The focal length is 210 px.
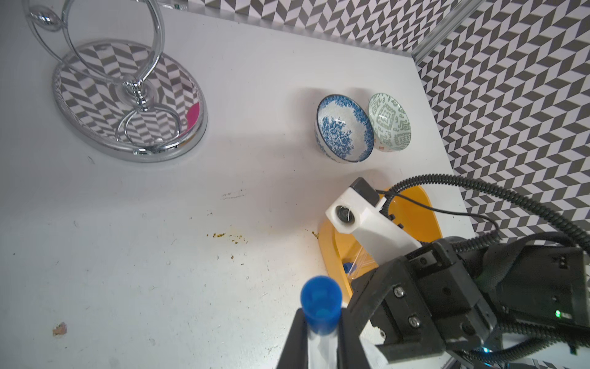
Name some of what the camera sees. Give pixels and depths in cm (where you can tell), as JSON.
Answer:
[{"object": "chrome glass rack", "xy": [131, 128]}, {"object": "blue cap", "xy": [320, 299], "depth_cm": 8.2}, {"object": "yellow tray", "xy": [329, 246], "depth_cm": 31.0}]

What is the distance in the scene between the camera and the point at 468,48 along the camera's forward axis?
56.2 centimetres

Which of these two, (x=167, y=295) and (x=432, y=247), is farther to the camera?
(x=167, y=295)

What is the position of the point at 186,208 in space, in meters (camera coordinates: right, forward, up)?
(-0.161, 0.274, -0.018)

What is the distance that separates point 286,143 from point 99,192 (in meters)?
0.256

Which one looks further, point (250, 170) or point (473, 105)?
point (473, 105)

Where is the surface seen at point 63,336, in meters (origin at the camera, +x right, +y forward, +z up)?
(-0.239, 0.201, -0.130)

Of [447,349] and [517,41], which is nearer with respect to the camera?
[447,349]

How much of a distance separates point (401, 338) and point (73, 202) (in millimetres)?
346

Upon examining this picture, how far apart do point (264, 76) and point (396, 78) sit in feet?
1.367

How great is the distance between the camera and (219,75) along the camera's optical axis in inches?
13.44

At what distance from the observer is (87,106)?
238 mm

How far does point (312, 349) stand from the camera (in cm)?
8.6

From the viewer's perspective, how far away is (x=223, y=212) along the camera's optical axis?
294 mm

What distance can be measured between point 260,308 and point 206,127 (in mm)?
259

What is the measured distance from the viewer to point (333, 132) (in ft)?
1.370

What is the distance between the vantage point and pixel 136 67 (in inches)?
10.66

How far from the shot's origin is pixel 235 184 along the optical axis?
1.019 feet
